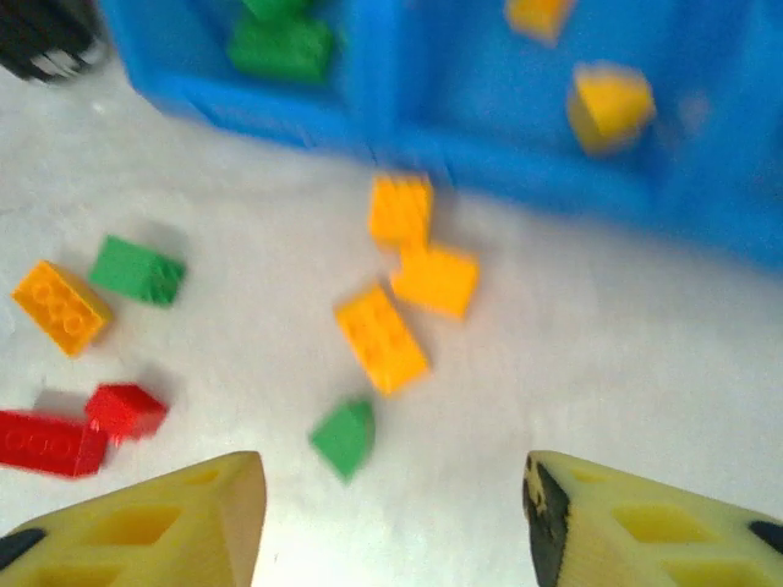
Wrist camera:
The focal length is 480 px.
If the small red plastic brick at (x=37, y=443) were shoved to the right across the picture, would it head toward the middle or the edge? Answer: The middle
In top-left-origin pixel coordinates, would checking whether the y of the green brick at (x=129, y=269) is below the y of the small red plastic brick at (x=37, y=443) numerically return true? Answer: Yes
